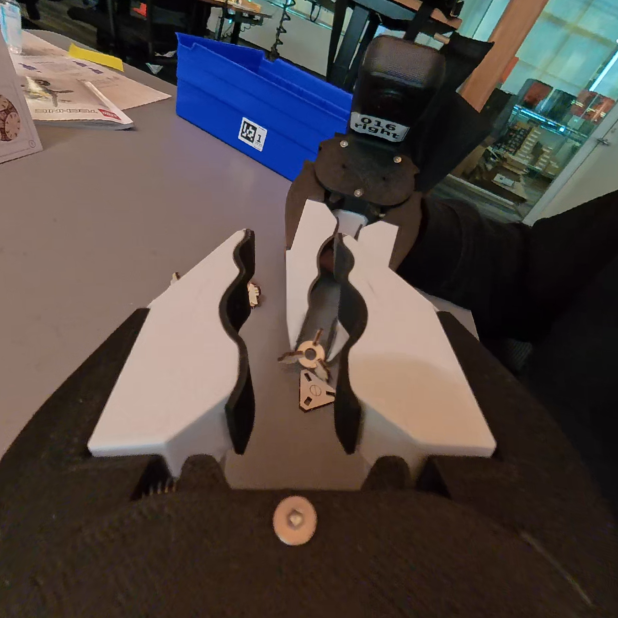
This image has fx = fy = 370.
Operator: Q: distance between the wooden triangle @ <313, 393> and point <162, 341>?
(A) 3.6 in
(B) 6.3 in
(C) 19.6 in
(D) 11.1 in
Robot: B
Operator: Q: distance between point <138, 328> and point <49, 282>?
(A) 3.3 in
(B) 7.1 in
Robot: B
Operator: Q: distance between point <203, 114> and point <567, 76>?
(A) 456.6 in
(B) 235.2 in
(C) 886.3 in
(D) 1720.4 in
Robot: B
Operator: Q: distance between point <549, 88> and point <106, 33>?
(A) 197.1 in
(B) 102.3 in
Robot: A
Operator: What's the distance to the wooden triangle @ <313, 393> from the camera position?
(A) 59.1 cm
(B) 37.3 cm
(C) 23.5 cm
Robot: C
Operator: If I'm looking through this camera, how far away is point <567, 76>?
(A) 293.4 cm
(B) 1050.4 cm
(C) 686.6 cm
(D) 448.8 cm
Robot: D
